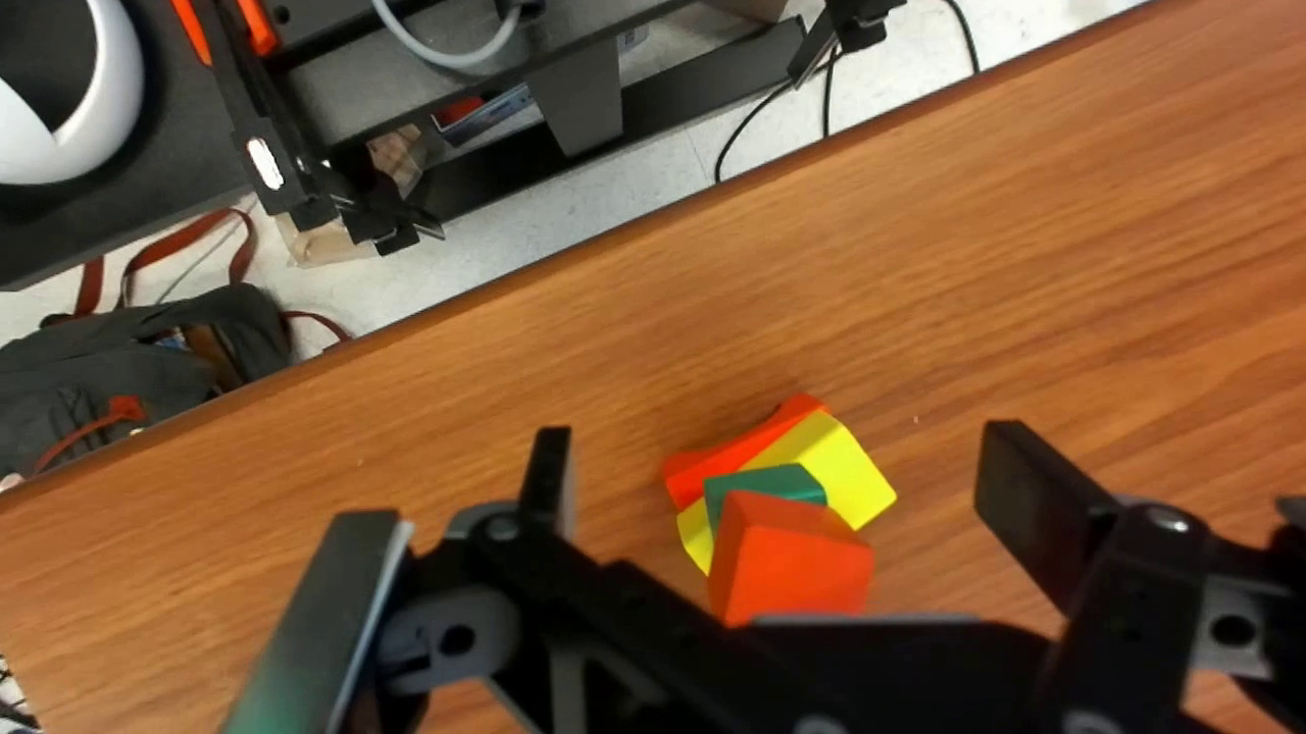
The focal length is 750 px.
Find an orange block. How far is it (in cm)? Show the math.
Pixel: (782, 421)
Edge pixels: (667, 489), (808, 395)
Size in the image = sqrt((808 - 667)**2 + (489 - 395)**2) = 169 px
Actual size ~ 6.1 cm
Depth = focal length * actual size / size in the image = 750 * 6.1 / 169 = 27.1 cm
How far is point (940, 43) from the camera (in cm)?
106.0
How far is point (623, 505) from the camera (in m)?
0.286
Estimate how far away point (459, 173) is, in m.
1.040
